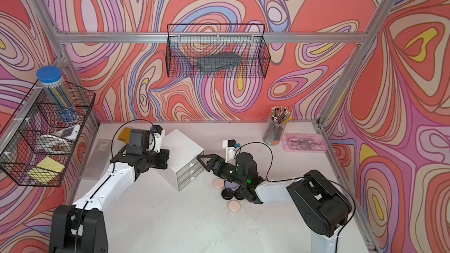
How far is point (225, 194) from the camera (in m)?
0.951
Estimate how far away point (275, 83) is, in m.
1.102
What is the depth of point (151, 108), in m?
1.203
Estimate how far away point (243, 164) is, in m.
0.750
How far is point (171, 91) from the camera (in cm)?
113.2
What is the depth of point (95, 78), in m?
1.060
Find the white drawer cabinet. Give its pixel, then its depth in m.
(182, 166), 0.886 m
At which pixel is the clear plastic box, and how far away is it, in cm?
(102, 150), 108.3 cm
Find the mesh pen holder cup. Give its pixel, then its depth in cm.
(274, 132), 108.7 cm
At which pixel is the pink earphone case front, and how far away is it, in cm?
(232, 204), 92.8 cm
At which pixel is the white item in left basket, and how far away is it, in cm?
(73, 132), 74.1 cm
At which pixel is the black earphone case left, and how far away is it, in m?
(226, 194), 0.952 m
